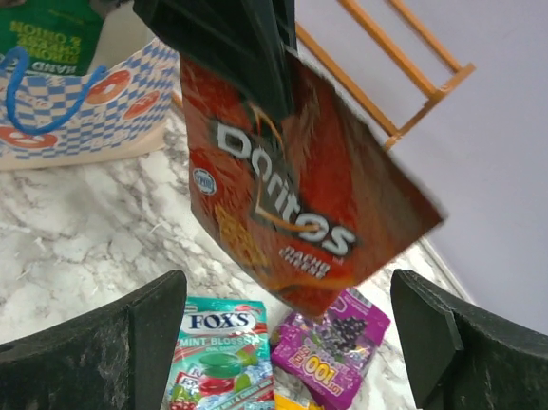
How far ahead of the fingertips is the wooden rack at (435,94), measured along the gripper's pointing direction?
30.0 cm
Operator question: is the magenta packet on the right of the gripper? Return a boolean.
True
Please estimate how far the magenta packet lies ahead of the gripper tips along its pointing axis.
11.0 cm
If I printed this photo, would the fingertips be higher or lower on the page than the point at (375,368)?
Higher
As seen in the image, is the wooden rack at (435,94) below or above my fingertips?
Above
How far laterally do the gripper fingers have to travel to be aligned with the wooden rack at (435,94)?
Right: 15.7 cm
